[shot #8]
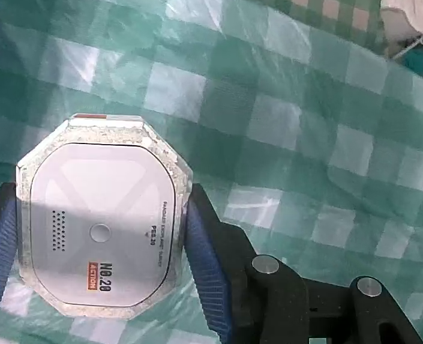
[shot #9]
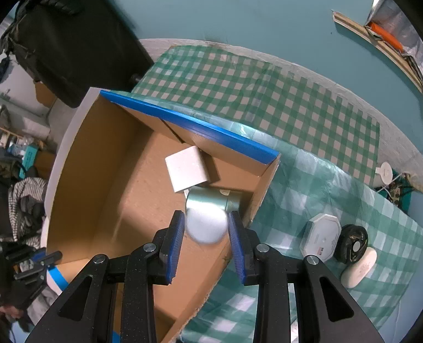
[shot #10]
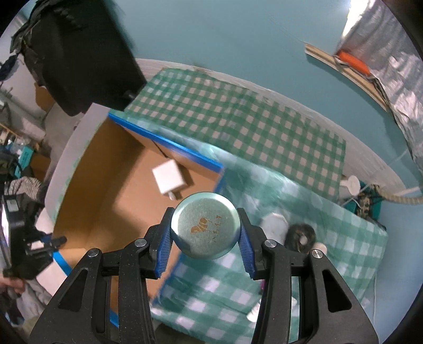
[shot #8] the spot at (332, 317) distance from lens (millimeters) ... 79
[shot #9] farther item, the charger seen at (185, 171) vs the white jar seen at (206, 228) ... charger
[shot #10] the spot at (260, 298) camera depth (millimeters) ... 225
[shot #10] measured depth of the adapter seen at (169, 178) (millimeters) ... 280
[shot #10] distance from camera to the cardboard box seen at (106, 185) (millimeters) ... 306
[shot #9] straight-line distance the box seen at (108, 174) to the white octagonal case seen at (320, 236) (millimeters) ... 330
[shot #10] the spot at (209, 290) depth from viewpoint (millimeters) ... 242
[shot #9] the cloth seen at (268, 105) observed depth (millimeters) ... 571
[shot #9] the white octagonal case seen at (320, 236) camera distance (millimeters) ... 174
